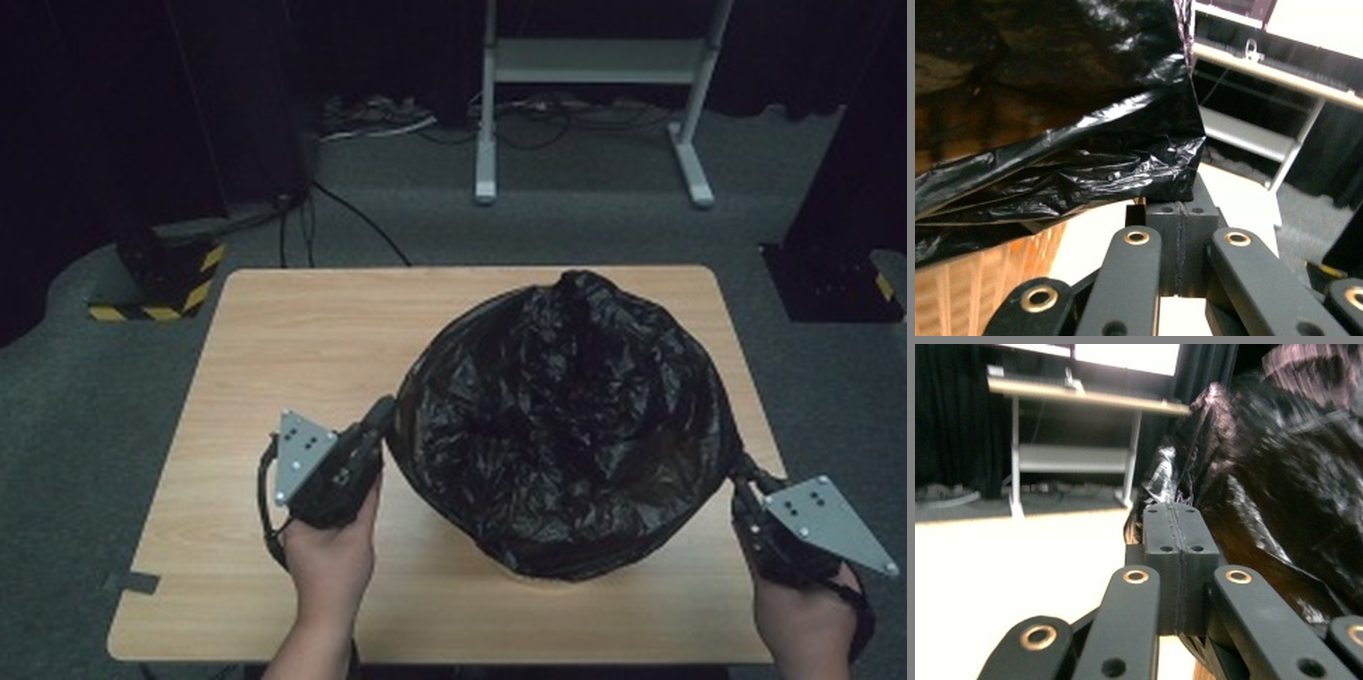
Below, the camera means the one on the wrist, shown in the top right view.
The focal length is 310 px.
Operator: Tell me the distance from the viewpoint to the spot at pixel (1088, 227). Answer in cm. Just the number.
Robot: 34.8
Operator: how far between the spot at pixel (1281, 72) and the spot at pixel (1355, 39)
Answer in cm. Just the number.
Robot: 39.6
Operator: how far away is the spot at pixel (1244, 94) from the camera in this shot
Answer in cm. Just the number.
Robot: 185.2
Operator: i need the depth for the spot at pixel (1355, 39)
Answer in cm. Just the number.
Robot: 141.9
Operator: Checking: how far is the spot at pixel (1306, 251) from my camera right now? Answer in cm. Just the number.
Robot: 147.4
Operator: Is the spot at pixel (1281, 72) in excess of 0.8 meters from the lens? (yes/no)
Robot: Yes
